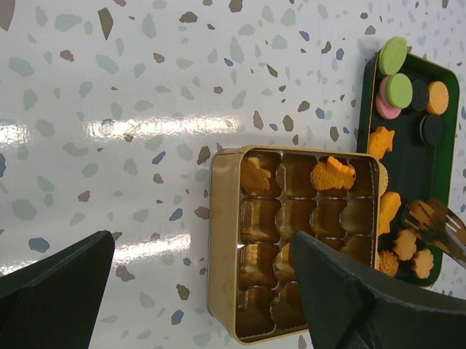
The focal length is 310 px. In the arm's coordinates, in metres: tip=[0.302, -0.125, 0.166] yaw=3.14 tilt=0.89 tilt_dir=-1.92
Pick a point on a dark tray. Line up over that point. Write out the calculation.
Dark tray: at (419, 168)
Going straight down, the gripper lands at: (142, 209)
Error right in the image ≈ 0.405 m
Error up in the image ≈ 0.046 m
Image right, in the arm's axes = (cos(yaw), sin(yaw)) = (cos(3.14), sin(3.14)) = (-1.000, 0.002)
Image up, in the arm's axes = (-sin(yaw), cos(yaw)) = (-0.002, -1.000)
Move = error right × image right + error up × image up = 0.405 × (-1.000, 0.002) + 0.046 × (-0.002, -1.000) = (-0.405, -0.045) m
Goal = tip + move = (0.302, -0.125) + (-0.405, -0.045) = (-0.103, -0.170) m
Length of the move = √((-0.405)² + (-0.045)²) = 0.407 m
Lined up before the move (within 0.02 m)? 0.407 ≥ 0.02, so no
